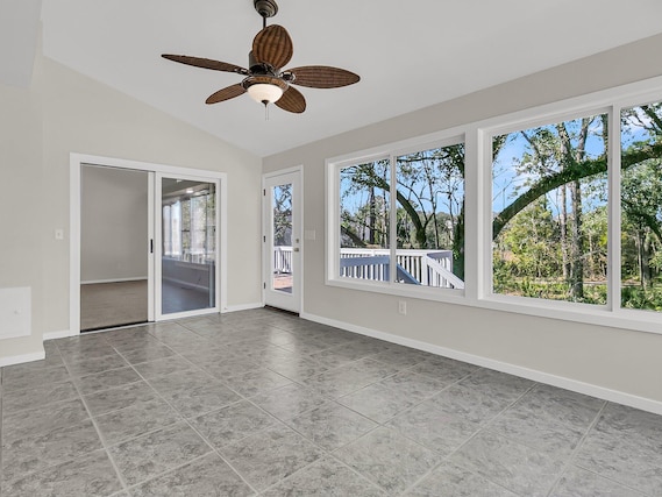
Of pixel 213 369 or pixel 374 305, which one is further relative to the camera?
pixel 374 305

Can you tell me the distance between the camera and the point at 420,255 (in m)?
4.02

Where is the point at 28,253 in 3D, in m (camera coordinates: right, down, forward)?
(-2.85, 0.04, 3.34)

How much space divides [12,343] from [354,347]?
10.7 feet

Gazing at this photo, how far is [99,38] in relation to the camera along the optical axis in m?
3.51

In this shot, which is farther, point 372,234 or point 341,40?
point 372,234

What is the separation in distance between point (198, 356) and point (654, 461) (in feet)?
11.1

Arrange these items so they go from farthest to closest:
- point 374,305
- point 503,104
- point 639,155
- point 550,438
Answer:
1. point 374,305
2. point 503,104
3. point 639,155
4. point 550,438

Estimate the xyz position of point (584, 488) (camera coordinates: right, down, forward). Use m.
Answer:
(1.20, 1.13, 1.75)

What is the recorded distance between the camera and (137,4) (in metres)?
2.95

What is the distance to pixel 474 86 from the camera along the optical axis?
3293mm

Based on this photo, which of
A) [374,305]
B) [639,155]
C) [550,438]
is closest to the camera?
[550,438]

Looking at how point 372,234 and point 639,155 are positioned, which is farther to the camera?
point 372,234

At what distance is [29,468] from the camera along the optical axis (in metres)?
1.81

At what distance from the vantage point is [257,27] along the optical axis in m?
3.05

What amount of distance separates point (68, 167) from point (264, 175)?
104 inches

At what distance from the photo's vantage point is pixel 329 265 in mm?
4865

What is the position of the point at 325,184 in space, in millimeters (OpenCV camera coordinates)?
(-83, -860, 4890)

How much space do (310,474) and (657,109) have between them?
3246mm

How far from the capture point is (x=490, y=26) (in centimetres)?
262

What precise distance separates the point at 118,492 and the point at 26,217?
288 cm

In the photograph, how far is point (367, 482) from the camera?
176cm

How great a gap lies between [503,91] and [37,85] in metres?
4.30
